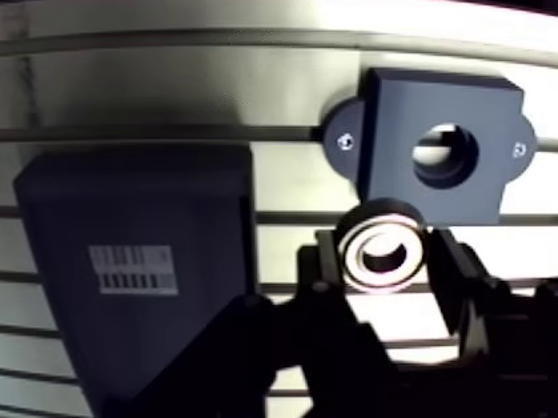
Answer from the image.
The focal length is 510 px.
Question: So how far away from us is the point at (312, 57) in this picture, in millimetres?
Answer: 242

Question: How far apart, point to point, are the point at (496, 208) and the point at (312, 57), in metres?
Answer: 0.12

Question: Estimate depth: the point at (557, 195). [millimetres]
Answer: 279

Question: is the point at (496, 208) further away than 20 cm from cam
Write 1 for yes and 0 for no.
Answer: 1

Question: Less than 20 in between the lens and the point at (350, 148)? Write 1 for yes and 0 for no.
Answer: 1

